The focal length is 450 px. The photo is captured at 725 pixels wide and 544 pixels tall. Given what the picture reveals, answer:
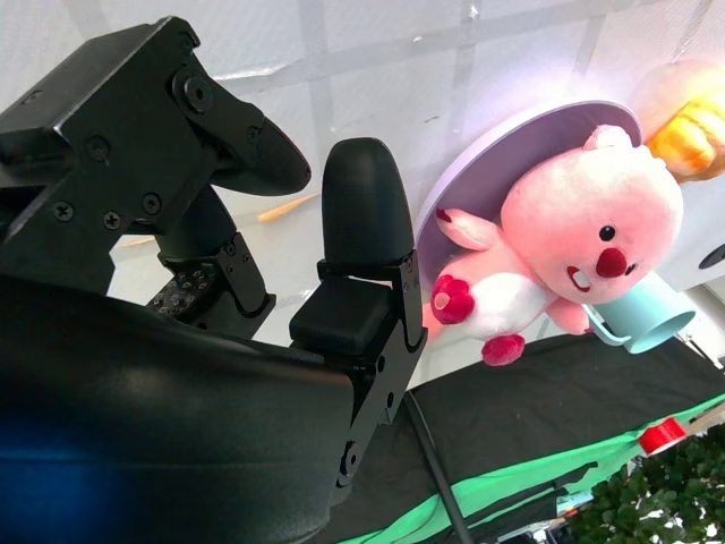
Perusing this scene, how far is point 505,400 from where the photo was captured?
0.892 metres

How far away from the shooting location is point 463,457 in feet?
2.694

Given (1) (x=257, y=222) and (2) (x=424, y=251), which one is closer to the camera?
(1) (x=257, y=222)

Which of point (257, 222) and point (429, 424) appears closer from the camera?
point (257, 222)

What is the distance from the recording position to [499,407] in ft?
2.898

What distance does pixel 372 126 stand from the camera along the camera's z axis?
0.262 m

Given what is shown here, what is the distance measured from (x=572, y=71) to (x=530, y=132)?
0.148 ft

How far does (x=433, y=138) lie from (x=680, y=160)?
0.209 meters

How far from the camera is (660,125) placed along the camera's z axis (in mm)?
363

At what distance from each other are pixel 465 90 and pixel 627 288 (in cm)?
17.1

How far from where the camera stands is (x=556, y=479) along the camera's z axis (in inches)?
40.94

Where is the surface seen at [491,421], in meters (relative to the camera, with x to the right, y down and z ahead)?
(0.244, 0.283, 0.867)

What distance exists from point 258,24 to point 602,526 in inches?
171.35

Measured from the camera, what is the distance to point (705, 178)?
0.363 m

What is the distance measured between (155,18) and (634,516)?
173.74 inches

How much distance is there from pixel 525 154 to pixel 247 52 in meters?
0.200

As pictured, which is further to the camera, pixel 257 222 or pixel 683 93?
pixel 683 93

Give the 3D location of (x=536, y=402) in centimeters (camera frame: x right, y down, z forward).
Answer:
(34.3, 25.6, 89.3)

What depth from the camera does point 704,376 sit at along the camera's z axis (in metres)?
0.958

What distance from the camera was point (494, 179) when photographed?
32.0 cm

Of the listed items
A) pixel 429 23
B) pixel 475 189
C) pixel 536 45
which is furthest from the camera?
pixel 475 189

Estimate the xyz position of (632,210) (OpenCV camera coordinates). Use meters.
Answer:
(0.161, -0.039, 0.267)

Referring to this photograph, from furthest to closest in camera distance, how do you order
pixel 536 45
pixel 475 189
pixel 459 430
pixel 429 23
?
pixel 459 430, pixel 475 189, pixel 536 45, pixel 429 23
